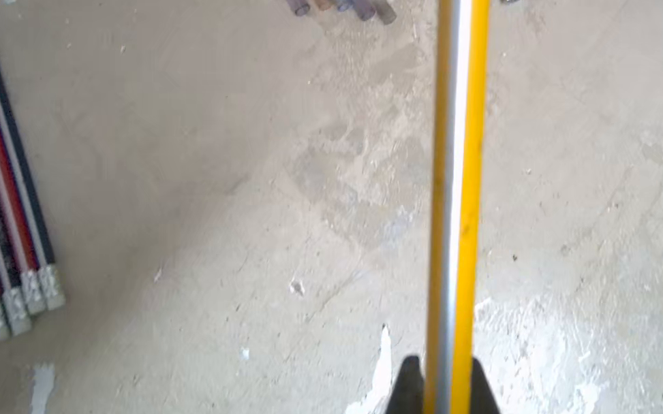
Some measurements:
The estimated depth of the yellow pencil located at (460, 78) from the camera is 2.2 inches.
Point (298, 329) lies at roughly 10.6 inches from the camera.
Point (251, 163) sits 11.1 inches from the camera.
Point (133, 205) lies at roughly 11.0 inches from the camera.
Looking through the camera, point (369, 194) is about 11.0 inches away.
